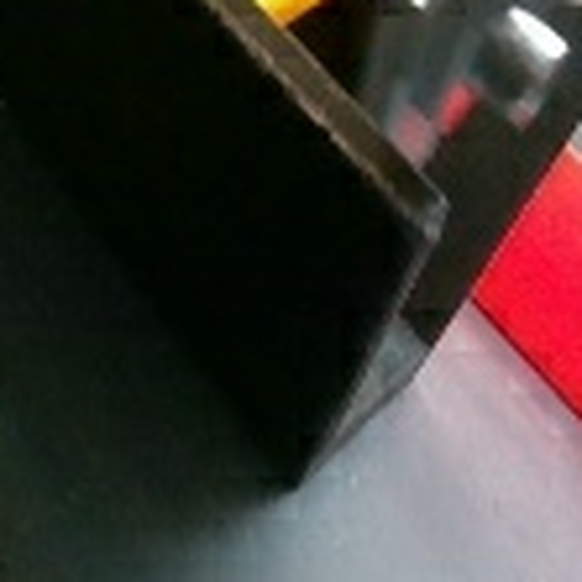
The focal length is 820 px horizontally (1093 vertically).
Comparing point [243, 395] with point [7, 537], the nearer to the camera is point [7, 537].
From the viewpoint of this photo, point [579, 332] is 28.6 centimeters away.
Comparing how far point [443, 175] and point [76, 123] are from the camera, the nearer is point [76, 123].
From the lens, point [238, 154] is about 9.2 centimeters away.
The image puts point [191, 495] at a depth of 9.5 centimeters.
